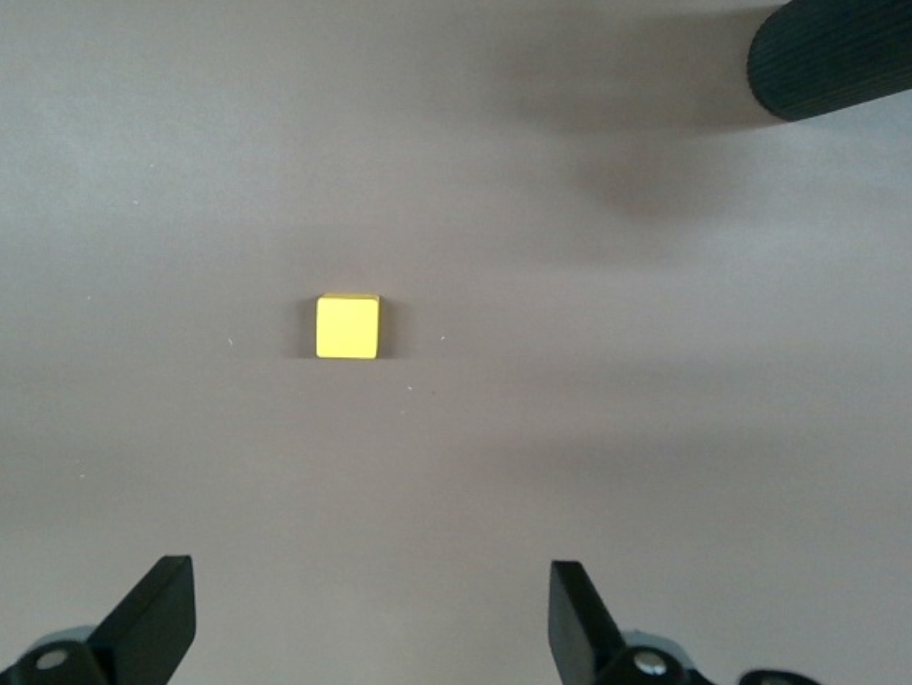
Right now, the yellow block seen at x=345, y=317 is thirty-five centimetres from the gripper tips.
